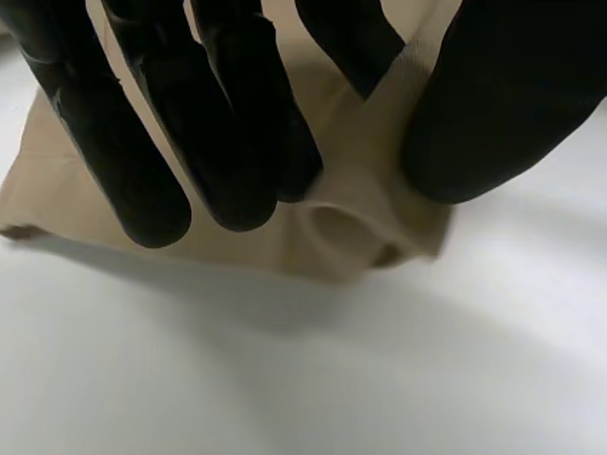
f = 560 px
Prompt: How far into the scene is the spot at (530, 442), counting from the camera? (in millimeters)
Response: 179mm, roughly.

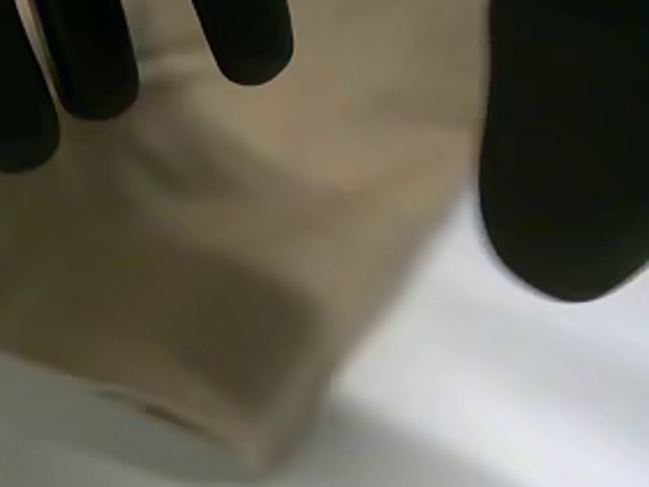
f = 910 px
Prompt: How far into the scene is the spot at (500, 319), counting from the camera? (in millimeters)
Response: 210mm, roughly.

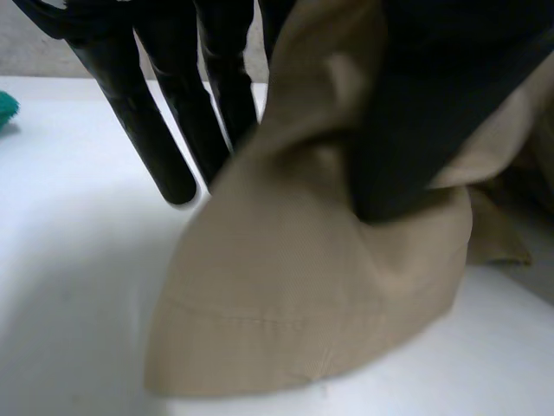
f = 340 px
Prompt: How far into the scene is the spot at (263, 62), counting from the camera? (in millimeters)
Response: 679mm, roughly.

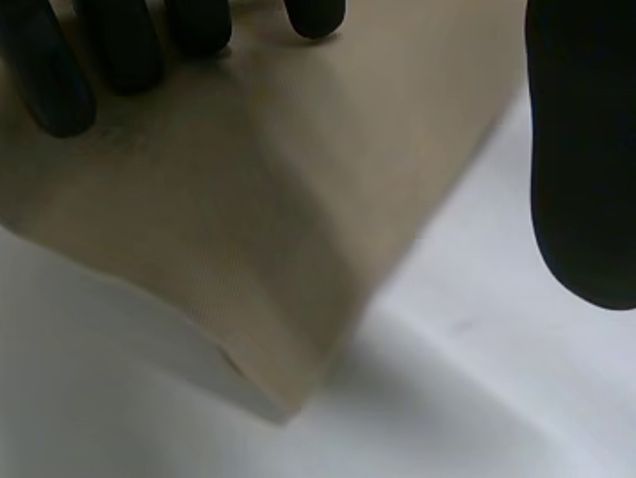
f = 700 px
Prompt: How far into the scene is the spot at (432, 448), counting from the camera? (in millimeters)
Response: 160mm, roughly.

